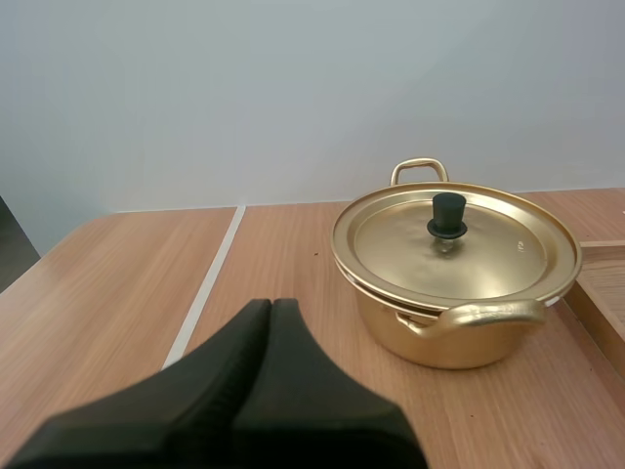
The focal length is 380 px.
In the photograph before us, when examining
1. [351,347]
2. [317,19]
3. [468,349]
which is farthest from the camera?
[317,19]

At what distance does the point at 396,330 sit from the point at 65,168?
0.479 m

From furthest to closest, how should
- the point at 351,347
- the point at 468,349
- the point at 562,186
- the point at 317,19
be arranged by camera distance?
the point at 562,186 > the point at 317,19 > the point at 351,347 > the point at 468,349

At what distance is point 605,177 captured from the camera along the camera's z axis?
1.503 ft

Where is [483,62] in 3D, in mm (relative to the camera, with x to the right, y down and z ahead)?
(174, -181, 398)

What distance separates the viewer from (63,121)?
1.512 ft

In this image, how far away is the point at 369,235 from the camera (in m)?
0.294

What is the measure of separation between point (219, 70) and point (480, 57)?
0.282 metres

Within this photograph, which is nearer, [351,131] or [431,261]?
[431,261]

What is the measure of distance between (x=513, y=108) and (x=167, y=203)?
17.61 inches

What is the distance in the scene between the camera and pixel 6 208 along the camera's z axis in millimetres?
568

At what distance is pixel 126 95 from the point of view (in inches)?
17.33

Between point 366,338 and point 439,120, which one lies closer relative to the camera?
point 366,338

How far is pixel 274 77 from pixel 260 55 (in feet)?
0.089

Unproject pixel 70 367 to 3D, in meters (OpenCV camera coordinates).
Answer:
(-0.195, 0.105, 0.295)

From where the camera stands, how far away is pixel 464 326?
8.33 inches

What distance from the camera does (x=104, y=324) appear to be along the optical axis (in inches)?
13.20

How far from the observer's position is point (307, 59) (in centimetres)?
40.7

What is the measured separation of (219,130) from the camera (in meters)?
0.458

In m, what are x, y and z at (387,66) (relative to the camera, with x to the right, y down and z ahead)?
(0.073, -0.179, 0.407)

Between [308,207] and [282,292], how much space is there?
0.549ft

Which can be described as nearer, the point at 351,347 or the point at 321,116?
the point at 351,347

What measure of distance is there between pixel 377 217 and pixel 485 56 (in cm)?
22.8
